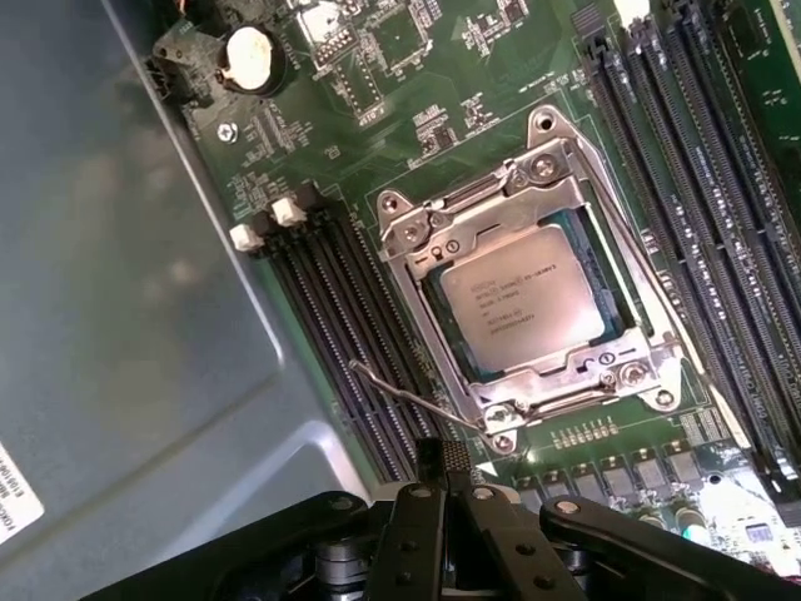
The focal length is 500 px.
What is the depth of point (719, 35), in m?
0.124
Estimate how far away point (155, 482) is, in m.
0.130
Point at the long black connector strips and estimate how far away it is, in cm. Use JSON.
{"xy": [332, 307], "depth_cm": 18.3}
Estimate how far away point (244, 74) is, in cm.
16.9
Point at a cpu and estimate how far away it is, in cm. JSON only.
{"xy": [518, 302], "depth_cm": 15.6}
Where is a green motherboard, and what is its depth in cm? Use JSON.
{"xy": [412, 77], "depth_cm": 15.7}
